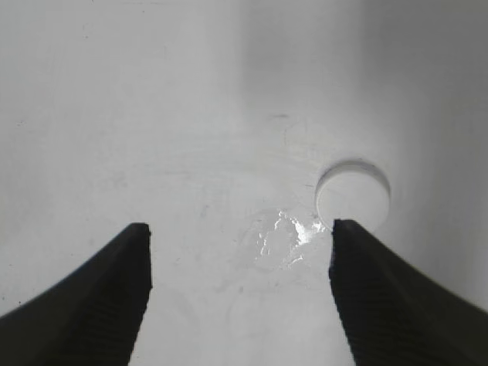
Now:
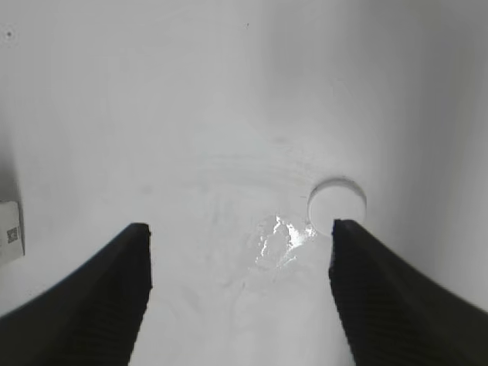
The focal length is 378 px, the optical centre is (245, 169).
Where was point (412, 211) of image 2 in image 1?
[448, 201]
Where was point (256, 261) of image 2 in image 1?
[255, 261]
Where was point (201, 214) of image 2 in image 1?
[188, 207]
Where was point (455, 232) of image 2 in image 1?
out of view
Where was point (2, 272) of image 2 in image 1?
out of view
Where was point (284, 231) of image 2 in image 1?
[287, 226]
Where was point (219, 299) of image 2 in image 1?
[214, 303]
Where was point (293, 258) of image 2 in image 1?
[299, 258]
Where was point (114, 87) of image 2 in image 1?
[71, 55]
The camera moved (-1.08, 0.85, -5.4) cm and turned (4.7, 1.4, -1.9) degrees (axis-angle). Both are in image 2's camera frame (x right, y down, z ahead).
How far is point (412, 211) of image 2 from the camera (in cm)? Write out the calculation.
Same point in image 1: (448, 201)
Lens distortion: small
With the camera's turn undone = (448, 201) rotated by (-4.7, -1.4, 1.9) degrees = (437, 238)
Disparity in y = 238 - 211 = 27 px
Pixels from centre = 238 - 169 = 69 px
Depth = (focal length * move down - pixels from centre * move ahead) / disparity = (378 * 0.85 - 69 * (-5.4)) / 27 = (321.3 - (-372.6)) / 27 = 693.9 / 27 = 25.7 cm
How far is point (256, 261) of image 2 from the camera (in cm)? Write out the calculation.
Same point in image 1: (255, 261)
Lens distortion: small
With the camera's turn undone = (255, 261) rotated by (-4.7, -1.4, 1.9) degrees = (242, 295)
Disparity in y = 295 - 261 = 34 px
Pixels from centre = 295 - 169 = 126 px
Depth = (focal length * move down - pixels from centre * move ahead) / disparity = (378 * 0.85 - 126 * (-5.4)) / 34 = (321.3 - (-680.4)) / 34 = 1001.7 / 34 = 29.5 cm
